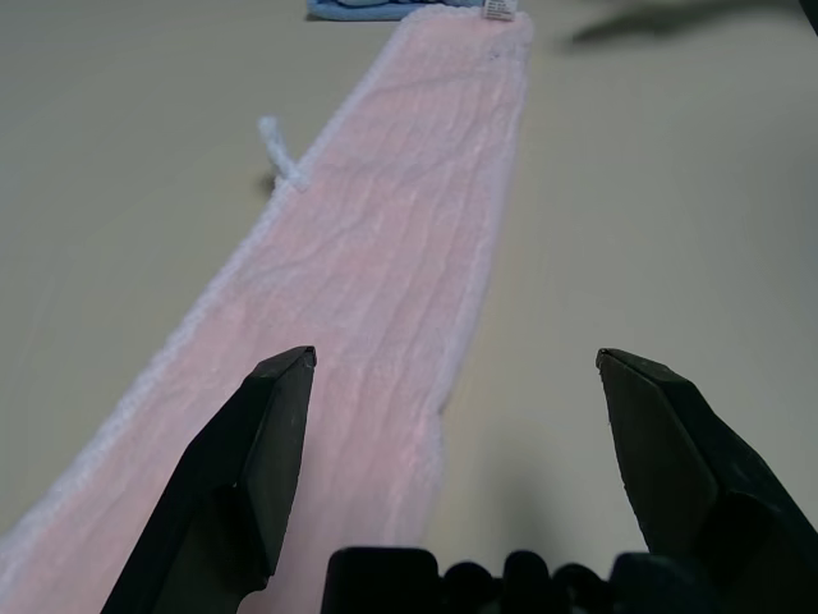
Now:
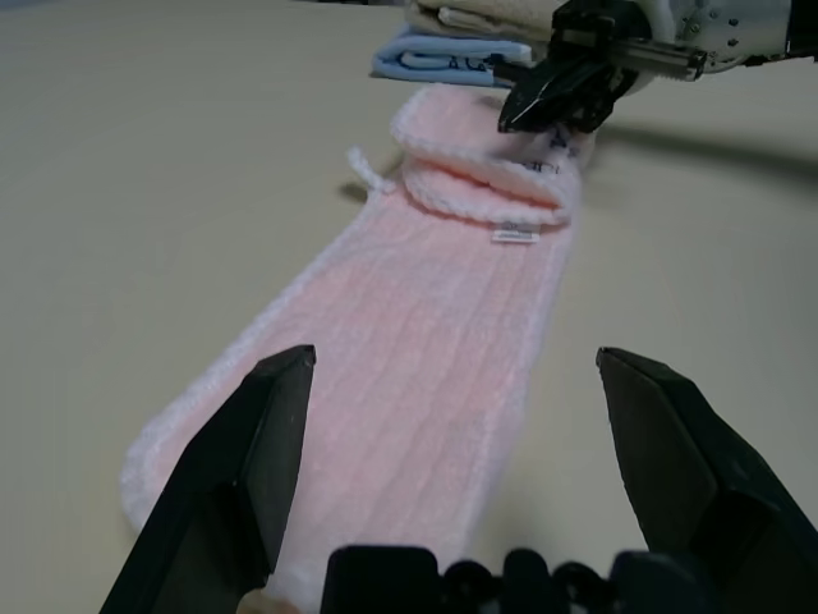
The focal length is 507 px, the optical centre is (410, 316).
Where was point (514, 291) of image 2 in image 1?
[432, 305]
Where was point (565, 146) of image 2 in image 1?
moved
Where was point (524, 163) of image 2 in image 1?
moved
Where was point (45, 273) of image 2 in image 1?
out of view
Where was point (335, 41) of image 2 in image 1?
out of view
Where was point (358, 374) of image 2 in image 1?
hidden
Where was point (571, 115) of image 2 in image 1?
moved
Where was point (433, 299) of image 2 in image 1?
[342, 327]
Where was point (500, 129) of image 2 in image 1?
moved
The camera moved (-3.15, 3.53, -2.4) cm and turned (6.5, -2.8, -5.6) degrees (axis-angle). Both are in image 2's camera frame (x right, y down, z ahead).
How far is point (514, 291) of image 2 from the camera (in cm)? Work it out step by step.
Same point in image 1: (432, 305)
Lens distortion: small
Without the rotation = (432, 305) rotated by (-6.5, 2.8, 5.6) degrees = (455, 366)
Shift in y = 366 - 291 = 75 px
Pixels from centre = 366 - 316 = 50 px
Depth = (focal length * move down - pixels from centre * move ahead) / shift = (507 * 3.53 - 50 * (-2.4)) / 75 = (1789.71 - (-120)) / 75 = 1909.71 / 75 = 25.5 cm
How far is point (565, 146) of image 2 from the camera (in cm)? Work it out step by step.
Same point in image 1: it moved, so can't triangulate
Estimated depth: about 32.9 cm
